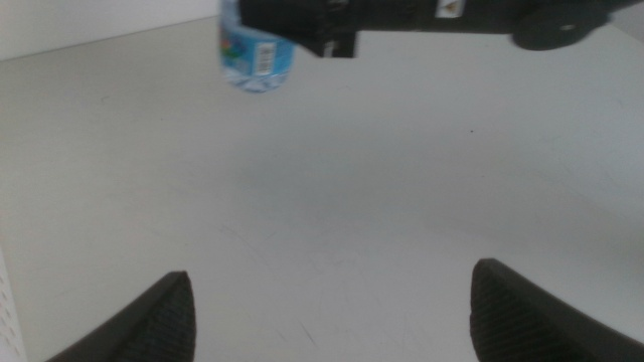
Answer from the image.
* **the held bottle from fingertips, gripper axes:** 0.06m to the left, 0.04m up, 0.26m forward
